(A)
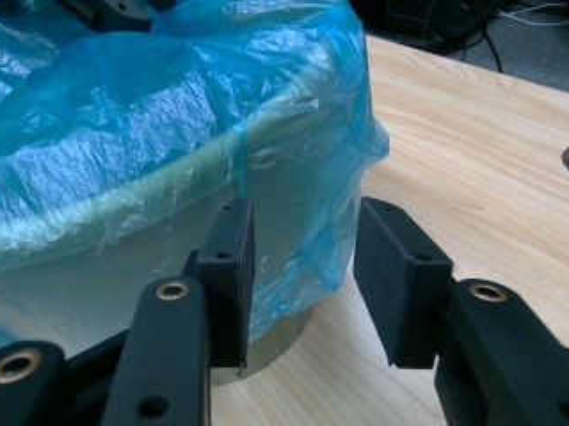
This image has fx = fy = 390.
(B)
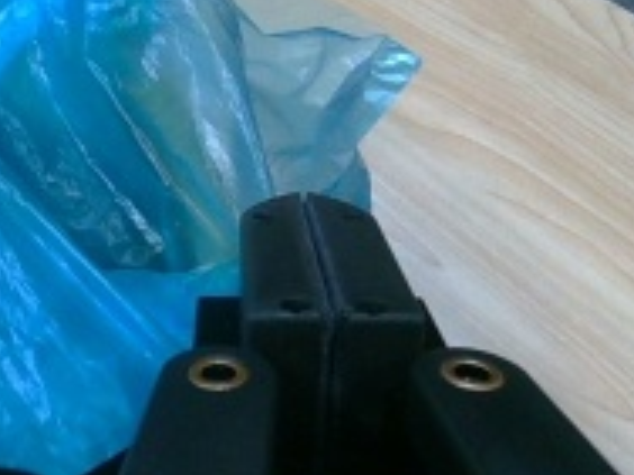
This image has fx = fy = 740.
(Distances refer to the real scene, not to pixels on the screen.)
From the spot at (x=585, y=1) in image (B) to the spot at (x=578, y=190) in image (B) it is 12.5 centimeters.
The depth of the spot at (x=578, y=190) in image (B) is 36.2 centimeters.
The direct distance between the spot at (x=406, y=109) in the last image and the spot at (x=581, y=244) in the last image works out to 10.7 centimeters.
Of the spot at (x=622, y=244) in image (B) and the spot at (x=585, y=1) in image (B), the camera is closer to the spot at (x=622, y=244) in image (B).
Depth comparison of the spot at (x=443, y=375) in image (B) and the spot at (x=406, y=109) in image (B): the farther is the spot at (x=406, y=109) in image (B).
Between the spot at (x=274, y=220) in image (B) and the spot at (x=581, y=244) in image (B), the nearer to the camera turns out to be the spot at (x=274, y=220) in image (B).
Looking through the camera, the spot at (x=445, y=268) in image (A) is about 7.3 centimeters away.
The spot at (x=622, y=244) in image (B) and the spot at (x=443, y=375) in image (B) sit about 30.2 centimeters from each other.
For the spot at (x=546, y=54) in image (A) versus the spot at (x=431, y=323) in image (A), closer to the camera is the spot at (x=431, y=323) in image (A).
